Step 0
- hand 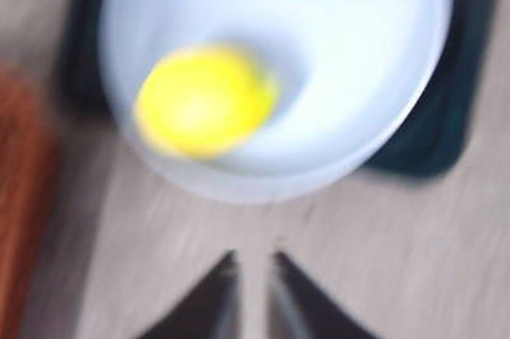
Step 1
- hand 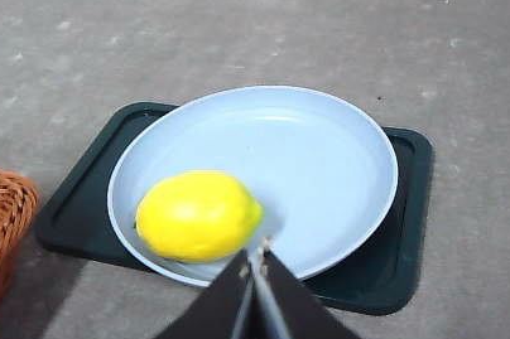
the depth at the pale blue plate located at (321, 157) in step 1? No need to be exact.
42 cm.
